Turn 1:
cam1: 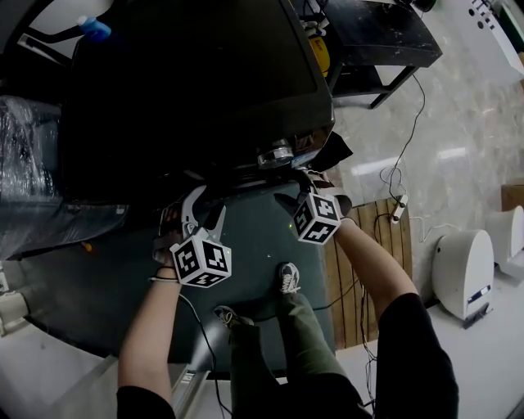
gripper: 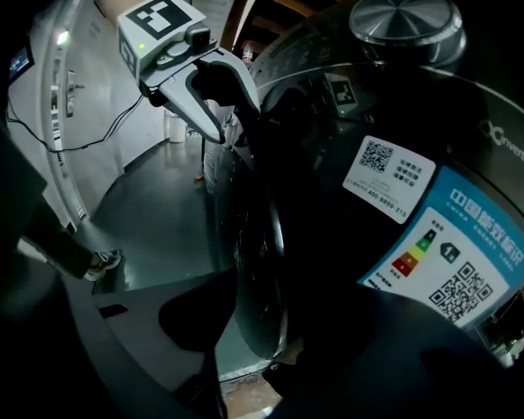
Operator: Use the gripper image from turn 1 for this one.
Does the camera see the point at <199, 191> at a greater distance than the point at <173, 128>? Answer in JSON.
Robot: {"estimate": false}
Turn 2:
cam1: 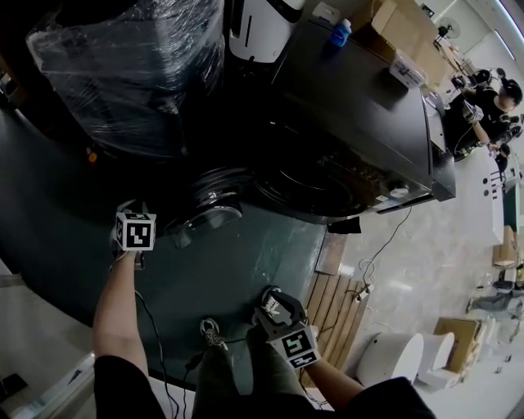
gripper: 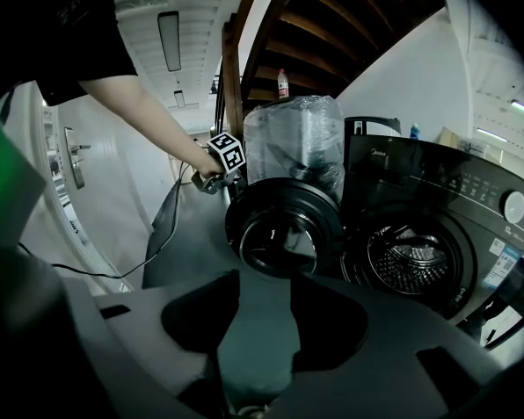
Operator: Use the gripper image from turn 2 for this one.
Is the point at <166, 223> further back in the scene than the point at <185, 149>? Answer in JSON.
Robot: {"estimate": true}
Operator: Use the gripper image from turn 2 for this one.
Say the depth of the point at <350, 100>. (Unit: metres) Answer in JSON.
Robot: {"estimate_m": 1.18}
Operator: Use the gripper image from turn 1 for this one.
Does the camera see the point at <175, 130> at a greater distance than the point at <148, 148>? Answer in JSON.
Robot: {"estimate": true}
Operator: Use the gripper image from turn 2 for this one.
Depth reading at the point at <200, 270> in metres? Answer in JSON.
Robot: {"estimate_m": 0.99}
